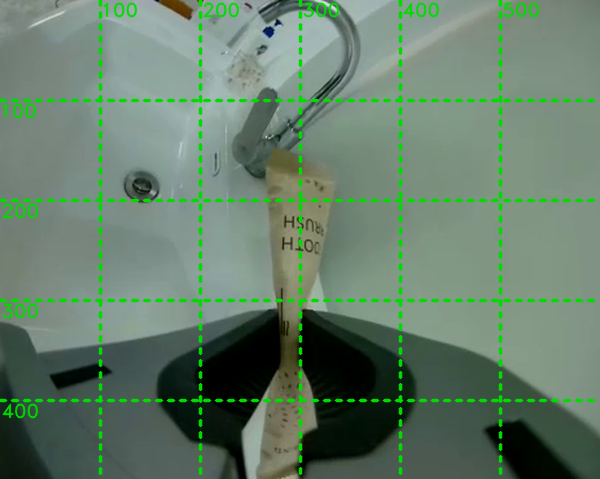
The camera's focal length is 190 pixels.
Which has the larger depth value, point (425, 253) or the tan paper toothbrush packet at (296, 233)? Point (425, 253).
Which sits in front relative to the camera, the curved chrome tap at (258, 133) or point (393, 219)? The curved chrome tap at (258, 133).
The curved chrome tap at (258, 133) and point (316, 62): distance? Approximately 13.8 inches.
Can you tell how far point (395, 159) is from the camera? Approximately 14.6 inches.
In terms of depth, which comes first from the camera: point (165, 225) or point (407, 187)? Point (165, 225).
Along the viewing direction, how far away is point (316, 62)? Approximately 14.5 inches.
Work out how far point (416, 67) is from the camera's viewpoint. Approximately 13.2 inches.
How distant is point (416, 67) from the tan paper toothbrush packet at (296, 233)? Approximately 21.9 inches.
